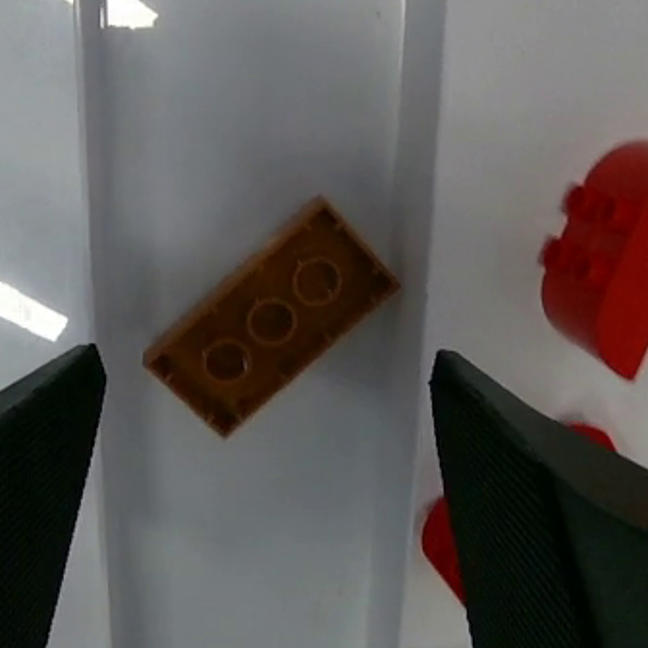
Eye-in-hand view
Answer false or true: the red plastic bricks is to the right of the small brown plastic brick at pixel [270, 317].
True.

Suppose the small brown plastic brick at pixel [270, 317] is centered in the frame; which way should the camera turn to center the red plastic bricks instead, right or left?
Right.

